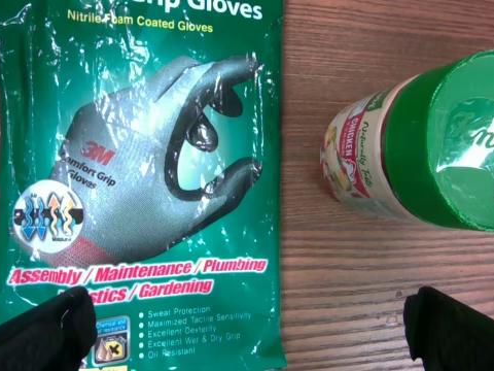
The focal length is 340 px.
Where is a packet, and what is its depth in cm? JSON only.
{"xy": [138, 81], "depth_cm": 15.4}
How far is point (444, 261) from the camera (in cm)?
21.4
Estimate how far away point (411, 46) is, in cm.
20.8
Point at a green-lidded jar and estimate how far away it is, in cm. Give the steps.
Location: (445, 150)
Opposite edges: (421, 75), (478, 229)
Size in the image = sqrt((478 - 421)^2 + (229 - 75)^2) = 164 px
True size ≈ 5.9 cm
Depth = focal length * true size / size in the image = 340 * 5.9 / 164 = 12.2 cm
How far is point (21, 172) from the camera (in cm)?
14.3
